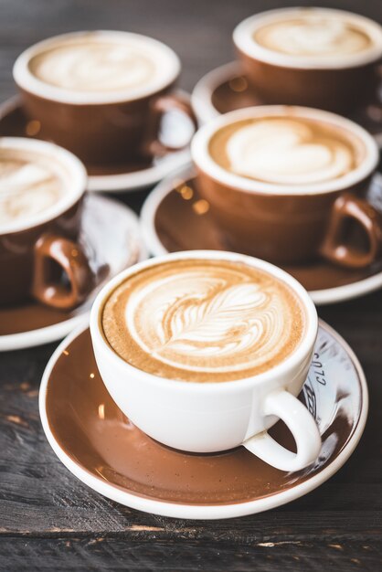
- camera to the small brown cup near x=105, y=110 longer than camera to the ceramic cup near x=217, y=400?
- Yes
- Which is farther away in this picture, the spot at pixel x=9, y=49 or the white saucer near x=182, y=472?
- The spot at pixel x=9, y=49
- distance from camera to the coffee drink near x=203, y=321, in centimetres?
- About 51.0 cm
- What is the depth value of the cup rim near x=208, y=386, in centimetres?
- About 46.4 cm
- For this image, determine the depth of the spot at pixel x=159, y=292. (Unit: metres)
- About 0.526 m
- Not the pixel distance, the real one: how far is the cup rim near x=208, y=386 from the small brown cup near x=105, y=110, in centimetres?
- About 30.4 cm
